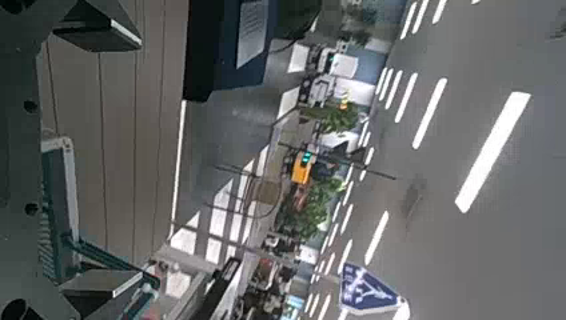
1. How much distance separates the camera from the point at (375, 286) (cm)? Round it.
220
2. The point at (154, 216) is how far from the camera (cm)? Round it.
80
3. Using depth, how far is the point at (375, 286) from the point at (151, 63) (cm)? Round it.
219
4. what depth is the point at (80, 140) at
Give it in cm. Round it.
48
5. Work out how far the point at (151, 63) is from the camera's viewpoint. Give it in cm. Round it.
60
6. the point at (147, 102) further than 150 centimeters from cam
no
